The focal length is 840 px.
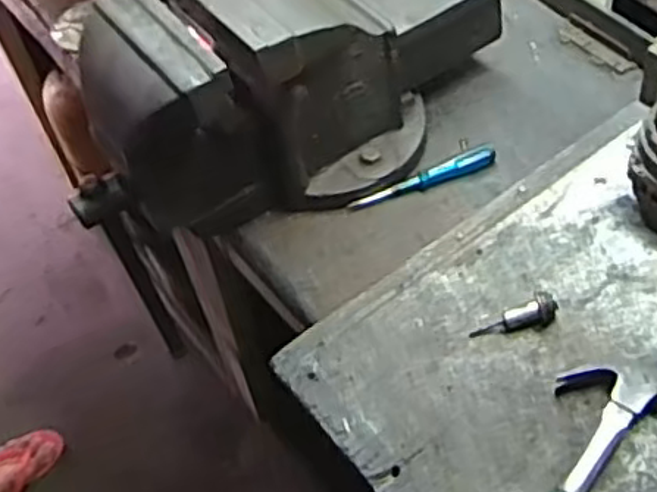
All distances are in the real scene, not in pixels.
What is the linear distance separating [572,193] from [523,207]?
64 millimetres

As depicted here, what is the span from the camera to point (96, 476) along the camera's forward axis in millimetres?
1808

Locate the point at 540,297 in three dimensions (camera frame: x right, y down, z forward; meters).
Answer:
(0.223, 0.054, 0.867)

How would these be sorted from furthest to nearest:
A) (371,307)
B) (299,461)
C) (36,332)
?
(36,332) > (299,461) > (371,307)

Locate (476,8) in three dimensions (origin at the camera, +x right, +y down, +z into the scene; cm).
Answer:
(19.8, -31.7, 110.7)

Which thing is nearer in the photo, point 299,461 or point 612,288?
point 612,288

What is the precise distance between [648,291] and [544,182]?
7.81 inches

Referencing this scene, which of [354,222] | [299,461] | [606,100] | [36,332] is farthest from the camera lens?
[36,332]

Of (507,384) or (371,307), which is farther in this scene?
(371,307)

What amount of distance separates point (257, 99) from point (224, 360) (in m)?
0.895

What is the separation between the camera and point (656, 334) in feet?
2.801

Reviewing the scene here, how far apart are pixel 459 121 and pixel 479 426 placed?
46.7 cm

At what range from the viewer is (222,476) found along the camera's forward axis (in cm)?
174.6

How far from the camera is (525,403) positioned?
2.708 feet

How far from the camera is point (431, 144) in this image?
3.626ft

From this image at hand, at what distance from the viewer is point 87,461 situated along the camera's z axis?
1840 mm

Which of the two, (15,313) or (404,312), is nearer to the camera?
(404,312)

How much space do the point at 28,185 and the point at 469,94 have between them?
160.4cm

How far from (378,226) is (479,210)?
0.126 meters

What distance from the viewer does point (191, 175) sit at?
933 mm

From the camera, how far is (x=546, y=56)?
1221 millimetres

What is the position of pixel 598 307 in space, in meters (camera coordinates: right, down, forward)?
(0.293, 0.067, 0.887)

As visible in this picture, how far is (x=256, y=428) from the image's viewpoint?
1785mm
